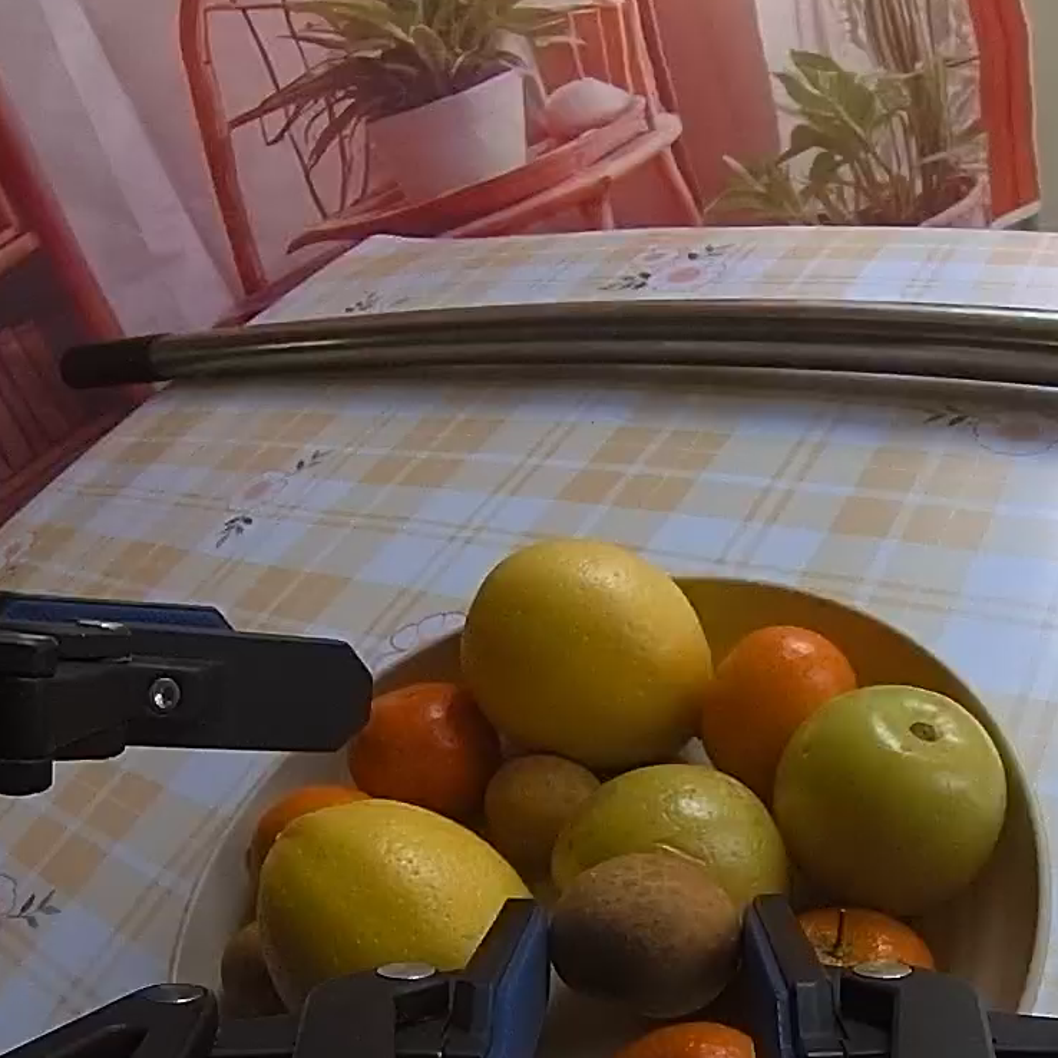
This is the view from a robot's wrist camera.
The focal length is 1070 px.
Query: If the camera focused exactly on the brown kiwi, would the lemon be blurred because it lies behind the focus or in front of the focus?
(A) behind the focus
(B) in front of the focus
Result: A
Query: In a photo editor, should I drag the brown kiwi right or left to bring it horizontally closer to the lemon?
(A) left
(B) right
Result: A
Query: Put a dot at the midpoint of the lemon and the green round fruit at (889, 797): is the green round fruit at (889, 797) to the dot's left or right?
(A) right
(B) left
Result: A
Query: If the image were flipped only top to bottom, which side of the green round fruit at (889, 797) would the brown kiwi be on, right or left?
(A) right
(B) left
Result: B
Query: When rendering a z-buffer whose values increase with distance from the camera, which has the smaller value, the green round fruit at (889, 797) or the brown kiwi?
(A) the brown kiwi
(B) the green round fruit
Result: A
